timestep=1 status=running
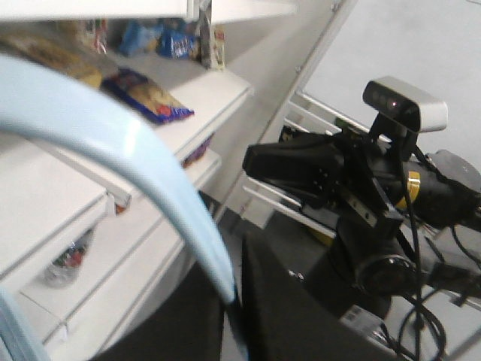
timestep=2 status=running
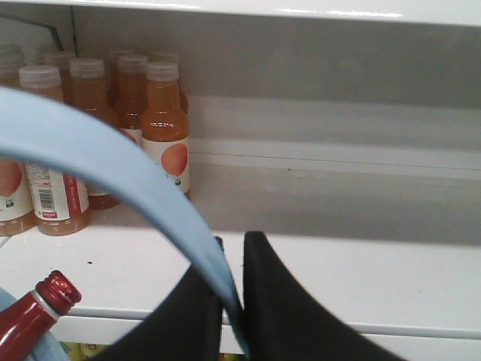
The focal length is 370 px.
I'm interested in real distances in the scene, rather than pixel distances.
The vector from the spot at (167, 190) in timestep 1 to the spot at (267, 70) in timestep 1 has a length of 142.9 cm.
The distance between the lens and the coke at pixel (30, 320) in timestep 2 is 21.5 cm.
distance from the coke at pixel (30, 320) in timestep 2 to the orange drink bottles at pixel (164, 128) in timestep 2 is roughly 27.9 cm
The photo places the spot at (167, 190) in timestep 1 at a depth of 7.8 cm.
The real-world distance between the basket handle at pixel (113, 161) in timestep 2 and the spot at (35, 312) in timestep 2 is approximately 18.9 cm.
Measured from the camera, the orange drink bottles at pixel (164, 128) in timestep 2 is 45.7 cm away.
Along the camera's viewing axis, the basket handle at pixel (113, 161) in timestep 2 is 7.7 cm out.
